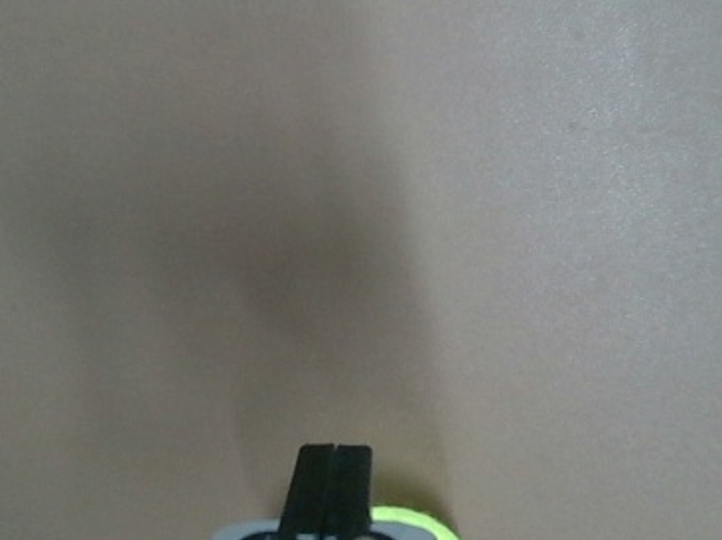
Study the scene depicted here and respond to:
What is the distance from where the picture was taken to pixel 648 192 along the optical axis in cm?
23.5

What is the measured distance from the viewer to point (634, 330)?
24.3 cm

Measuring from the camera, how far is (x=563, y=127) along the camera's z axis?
0.765 ft

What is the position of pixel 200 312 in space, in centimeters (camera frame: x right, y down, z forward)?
(-5.2, 1.3, 25.4)

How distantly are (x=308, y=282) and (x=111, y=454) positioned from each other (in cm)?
9.1

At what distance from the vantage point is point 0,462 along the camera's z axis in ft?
0.888

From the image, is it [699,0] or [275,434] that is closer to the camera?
[699,0]

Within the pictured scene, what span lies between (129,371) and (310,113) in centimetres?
10.5

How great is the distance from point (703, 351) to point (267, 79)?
16.3cm

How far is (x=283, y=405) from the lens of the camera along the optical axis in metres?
0.257

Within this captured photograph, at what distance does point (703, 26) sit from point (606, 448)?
137mm

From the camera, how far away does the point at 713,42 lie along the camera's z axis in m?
0.224

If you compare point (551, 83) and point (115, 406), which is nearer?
point (551, 83)

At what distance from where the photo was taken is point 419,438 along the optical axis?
25.5cm

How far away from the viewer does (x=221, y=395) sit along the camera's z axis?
0.847 feet

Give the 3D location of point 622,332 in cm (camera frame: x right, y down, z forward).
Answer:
(8.3, 2.0, 24.4)

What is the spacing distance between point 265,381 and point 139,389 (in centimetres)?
4.3

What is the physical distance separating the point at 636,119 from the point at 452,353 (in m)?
0.094

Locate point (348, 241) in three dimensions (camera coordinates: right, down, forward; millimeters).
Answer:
(-4, -9, 245)

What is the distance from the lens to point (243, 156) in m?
0.243
